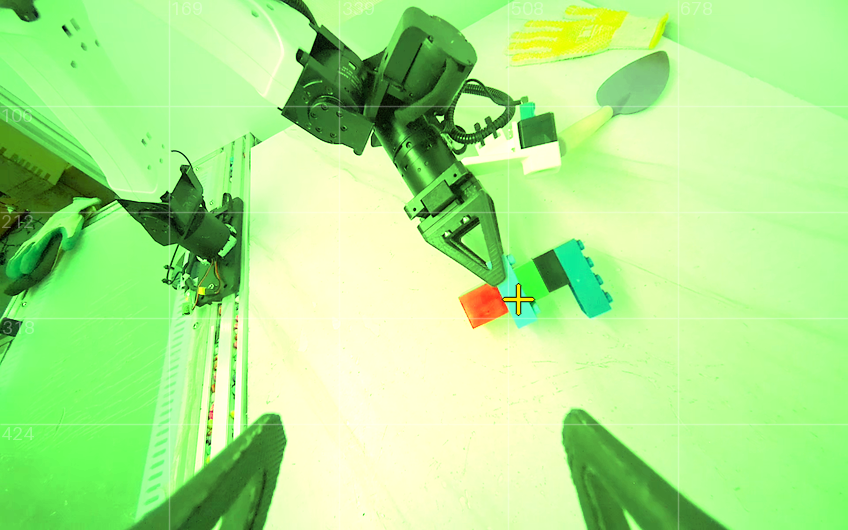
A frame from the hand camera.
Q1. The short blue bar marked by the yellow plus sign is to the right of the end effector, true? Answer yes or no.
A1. yes

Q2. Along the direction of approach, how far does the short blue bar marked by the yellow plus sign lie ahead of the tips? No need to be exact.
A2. The short blue bar marked by the yellow plus sign is 168 mm ahead.

